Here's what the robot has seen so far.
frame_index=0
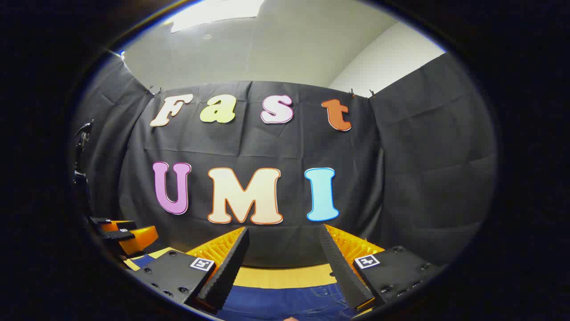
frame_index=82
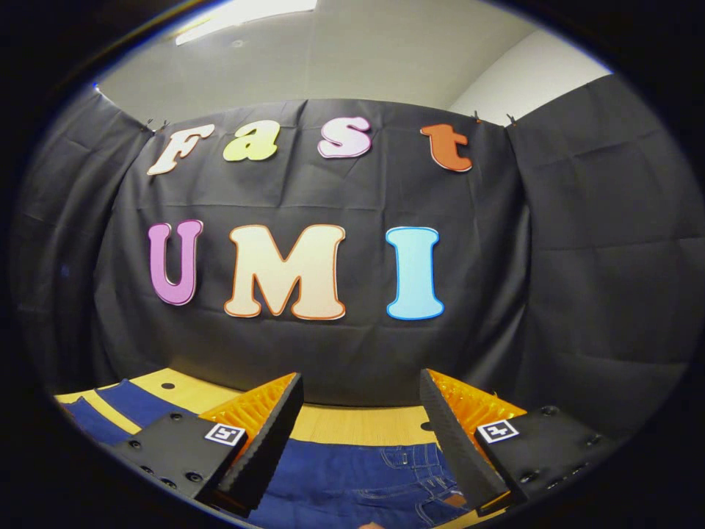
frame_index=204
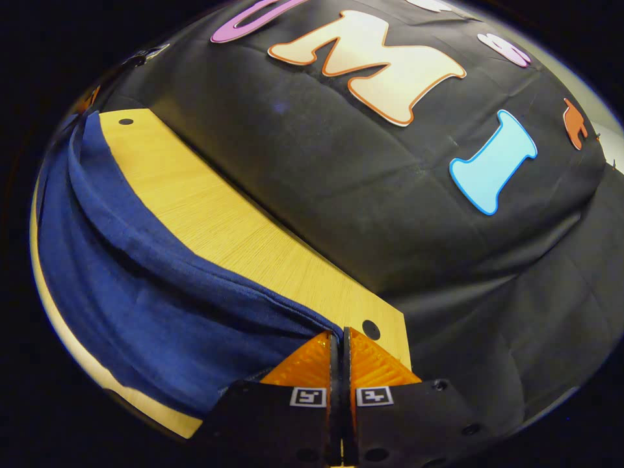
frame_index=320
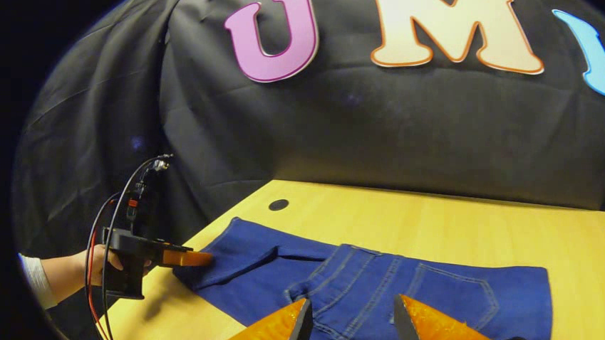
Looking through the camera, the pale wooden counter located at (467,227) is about 35 centimeters away.
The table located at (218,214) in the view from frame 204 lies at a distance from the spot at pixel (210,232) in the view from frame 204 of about 5 centimeters.
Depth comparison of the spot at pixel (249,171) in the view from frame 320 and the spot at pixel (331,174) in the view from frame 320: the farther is the spot at pixel (249,171) in the view from frame 320.
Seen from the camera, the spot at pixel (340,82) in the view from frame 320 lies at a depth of 47 centimeters.
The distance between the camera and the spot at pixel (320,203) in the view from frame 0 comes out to 62 centimeters.
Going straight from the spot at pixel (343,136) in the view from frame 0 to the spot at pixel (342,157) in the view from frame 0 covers 14 centimeters.
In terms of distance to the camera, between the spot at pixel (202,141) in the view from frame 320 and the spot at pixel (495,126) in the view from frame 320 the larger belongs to the spot at pixel (202,141) in the view from frame 320.
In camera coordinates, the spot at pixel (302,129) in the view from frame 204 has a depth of 32 centimeters.
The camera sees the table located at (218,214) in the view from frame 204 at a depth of 35 centimeters.
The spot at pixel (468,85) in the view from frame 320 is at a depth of 33 centimeters.
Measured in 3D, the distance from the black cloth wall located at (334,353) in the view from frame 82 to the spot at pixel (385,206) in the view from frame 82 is 48 centimeters.
